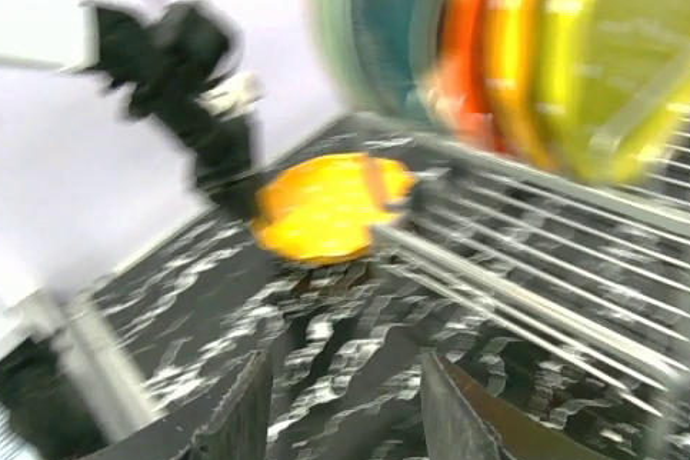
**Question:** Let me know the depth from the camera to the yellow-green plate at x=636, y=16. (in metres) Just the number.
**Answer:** 0.274

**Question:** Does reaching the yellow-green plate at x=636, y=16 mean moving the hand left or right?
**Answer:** right

